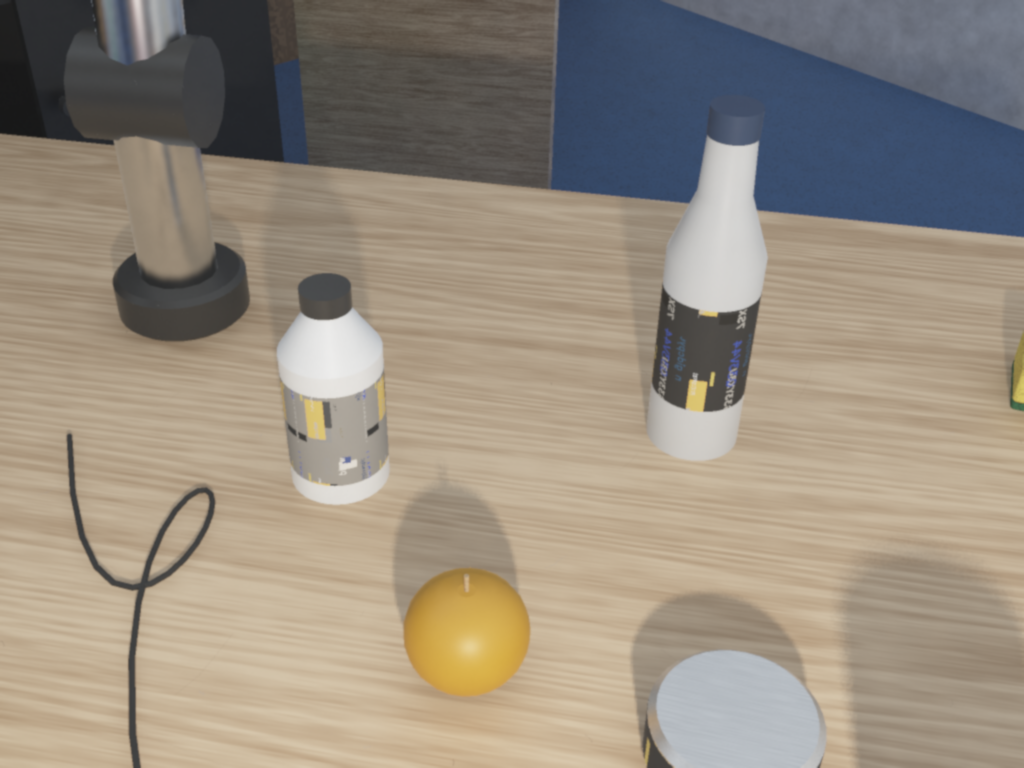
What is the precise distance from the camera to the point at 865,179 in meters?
2.787

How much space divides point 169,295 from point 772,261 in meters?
0.477

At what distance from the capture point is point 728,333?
2.317ft

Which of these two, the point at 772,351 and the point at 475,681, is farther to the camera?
the point at 772,351

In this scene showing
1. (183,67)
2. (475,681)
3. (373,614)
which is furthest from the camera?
(183,67)

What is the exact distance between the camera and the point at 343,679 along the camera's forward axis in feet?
2.026

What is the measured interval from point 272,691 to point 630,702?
18.5 centimetres

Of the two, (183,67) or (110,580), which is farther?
(183,67)

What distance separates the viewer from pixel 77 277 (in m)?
0.929

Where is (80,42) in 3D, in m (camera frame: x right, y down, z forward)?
(-0.279, -0.221, 0.764)

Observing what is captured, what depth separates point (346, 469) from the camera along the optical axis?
2.328 ft

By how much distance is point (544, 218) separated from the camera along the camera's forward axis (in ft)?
3.345

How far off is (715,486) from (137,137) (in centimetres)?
44.2

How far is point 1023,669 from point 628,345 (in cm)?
35.2

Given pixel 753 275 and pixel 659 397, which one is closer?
pixel 753 275

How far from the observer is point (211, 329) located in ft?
2.824

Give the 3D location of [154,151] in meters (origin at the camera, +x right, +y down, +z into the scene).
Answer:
(-0.239, -0.155, 0.789)

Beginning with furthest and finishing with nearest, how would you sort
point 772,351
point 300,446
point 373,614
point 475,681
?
point 772,351 > point 300,446 > point 373,614 > point 475,681

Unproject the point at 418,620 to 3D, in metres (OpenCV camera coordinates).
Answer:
(-0.046, 0.117, 0.586)

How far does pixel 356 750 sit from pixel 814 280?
0.551 metres

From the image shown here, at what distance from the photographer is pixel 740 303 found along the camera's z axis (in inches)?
27.39

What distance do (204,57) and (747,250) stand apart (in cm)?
37.9

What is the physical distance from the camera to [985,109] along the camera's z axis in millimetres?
3082
